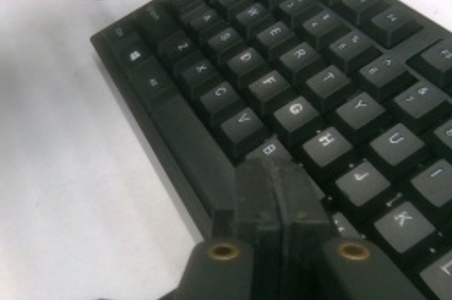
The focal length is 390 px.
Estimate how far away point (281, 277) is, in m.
0.075
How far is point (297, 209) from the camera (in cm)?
7.9
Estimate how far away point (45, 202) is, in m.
0.178
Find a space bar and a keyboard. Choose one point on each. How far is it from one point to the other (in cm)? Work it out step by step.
Space bar: pixel (203, 161), depth: about 15.0 cm
Keyboard: pixel (276, 60), depth: about 16.8 cm
Difference in the image plane: about 5.3 cm
Depth difference = 16.8 - 15.0 = 1.8 cm
Total distance = sqrt(difference in the image plane^2 + depth difference^2) = sqrt(5.3^2 + 1.8^2) = 5.6 cm
